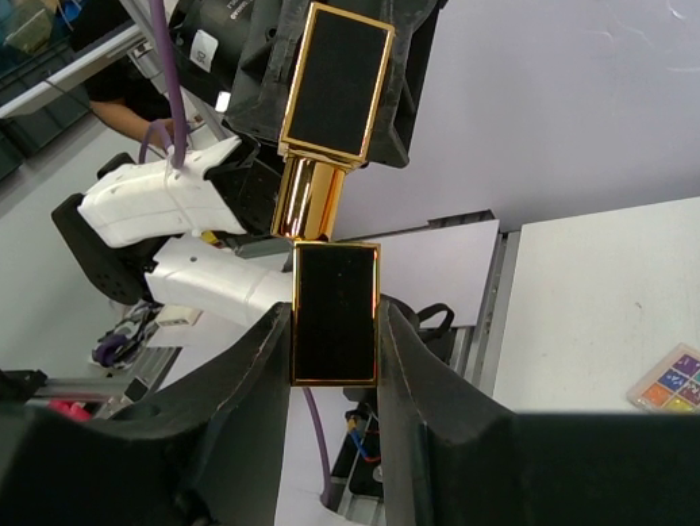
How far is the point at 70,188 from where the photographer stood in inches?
90.57

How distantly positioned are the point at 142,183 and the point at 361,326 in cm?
34.4

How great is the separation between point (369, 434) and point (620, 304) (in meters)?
0.284

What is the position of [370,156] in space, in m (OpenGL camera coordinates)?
(0.008, 0.039, -0.195)

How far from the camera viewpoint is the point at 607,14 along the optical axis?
0.511 m

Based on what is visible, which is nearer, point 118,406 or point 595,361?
point 595,361

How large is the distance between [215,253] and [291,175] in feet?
1.281

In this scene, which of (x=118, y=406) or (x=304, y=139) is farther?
(x=118, y=406)

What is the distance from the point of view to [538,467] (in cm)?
3.1

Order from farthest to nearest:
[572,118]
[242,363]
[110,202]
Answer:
[572,118], [110,202], [242,363]

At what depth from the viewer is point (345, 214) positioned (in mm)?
836

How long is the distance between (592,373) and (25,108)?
86.7 centimetres

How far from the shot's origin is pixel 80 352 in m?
2.273

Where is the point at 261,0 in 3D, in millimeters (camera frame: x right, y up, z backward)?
(-35, 103, -206)

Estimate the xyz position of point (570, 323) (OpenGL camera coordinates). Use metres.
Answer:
(0.227, -0.062, -0.538)

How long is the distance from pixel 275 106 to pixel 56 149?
247.4 cm

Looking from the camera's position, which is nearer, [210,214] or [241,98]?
[241,98]

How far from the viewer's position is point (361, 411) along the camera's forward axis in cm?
55.7

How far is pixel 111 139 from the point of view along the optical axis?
2496mm

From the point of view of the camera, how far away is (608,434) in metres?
0.032

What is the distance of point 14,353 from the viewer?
205.5 centimetres

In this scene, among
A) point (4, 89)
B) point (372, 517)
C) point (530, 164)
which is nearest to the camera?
point (372, 517)

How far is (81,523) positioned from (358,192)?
0.766 m
